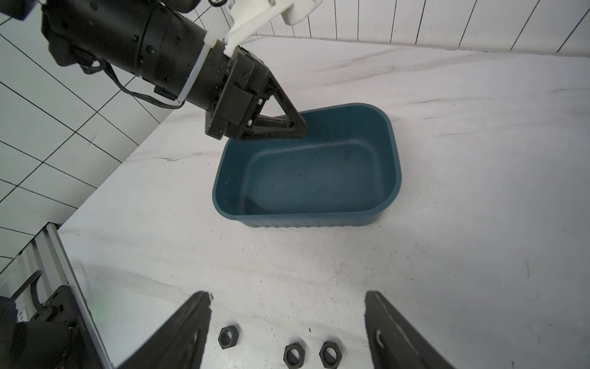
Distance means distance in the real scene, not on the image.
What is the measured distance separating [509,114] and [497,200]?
14.3 cm

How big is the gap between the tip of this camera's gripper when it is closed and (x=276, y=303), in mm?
189

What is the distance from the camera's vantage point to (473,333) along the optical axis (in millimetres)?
199

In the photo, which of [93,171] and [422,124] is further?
[93,171]

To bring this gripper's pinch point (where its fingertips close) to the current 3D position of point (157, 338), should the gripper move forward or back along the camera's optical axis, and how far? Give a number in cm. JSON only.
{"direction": "back", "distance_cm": 2.9}

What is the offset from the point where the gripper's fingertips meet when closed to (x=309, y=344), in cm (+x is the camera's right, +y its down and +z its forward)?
(2.4, 11.6, 13.6)

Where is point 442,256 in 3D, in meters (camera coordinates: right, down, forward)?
(0.179, 0.077, 0.237)

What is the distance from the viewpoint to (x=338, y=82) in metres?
0.439

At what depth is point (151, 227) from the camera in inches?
15.13

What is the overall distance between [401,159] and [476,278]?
16.0cm

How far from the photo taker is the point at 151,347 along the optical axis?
6.3cm

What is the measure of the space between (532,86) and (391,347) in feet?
1.493

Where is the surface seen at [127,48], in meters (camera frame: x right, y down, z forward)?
(-0.115, -0.092, 0.148)

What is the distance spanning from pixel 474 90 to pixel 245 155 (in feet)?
1.300

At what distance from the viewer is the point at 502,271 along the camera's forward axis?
0.216 meters

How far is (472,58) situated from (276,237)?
18.11 inches

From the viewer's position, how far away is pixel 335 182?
0.321m

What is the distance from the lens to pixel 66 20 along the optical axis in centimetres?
13.4

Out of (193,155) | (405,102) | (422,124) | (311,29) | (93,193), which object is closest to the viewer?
(422,124)

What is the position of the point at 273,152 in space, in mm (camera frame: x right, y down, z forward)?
(-26, -57, 386)

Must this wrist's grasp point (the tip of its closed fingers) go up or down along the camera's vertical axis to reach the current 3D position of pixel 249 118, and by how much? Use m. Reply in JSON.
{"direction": "up", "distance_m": 0.107}

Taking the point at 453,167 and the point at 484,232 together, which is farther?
the point at 453,167

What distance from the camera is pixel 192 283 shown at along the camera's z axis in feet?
1.005

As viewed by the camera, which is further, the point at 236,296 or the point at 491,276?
the point at 236,296

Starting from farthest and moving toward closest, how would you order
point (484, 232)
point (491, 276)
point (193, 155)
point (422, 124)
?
point (193, 155) > point (422, 124) > point (484, 232) > point (491, 276)

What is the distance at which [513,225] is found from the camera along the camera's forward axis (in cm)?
23.3

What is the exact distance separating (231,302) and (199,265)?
79 mm
